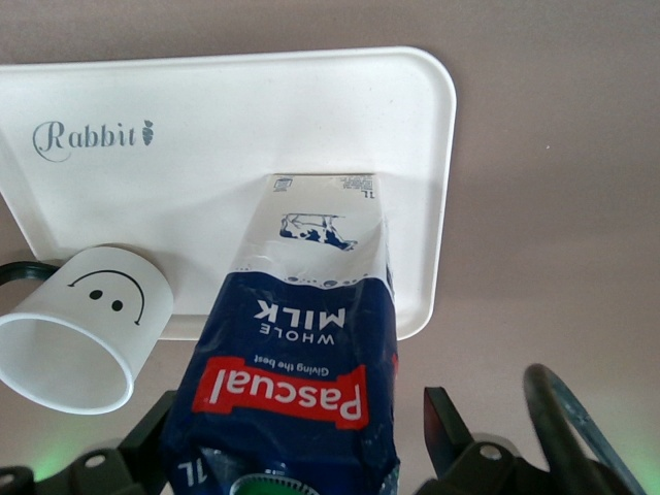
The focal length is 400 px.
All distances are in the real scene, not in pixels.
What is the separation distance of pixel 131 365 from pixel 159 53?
199 mm

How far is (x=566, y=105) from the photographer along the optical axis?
9.45 inches

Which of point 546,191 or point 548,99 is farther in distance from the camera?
point 546,191

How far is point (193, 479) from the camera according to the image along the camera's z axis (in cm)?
11.1

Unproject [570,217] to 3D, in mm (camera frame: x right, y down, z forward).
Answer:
(168, -23, 279)

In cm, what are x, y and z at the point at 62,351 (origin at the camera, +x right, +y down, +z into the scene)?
(-20.2, 7.6, 29.6)

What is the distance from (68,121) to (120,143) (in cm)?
3.4

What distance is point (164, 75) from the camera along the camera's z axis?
0.794 feet

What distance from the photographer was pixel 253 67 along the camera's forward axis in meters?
0.236

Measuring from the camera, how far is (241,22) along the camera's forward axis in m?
0.226

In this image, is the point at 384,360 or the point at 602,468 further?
the point at 384,360

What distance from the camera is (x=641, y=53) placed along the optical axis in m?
0.223

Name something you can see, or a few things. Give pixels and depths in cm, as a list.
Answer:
- blue carton (298, 339): 14.2 cm
- tray (207, 102): 24.9 cm

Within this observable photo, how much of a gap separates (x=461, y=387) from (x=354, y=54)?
1.011 ft

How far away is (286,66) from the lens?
0.235 metres

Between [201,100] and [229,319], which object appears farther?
[201,100]

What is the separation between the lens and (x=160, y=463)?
0.119 metres

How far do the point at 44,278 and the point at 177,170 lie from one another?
146 millimetres
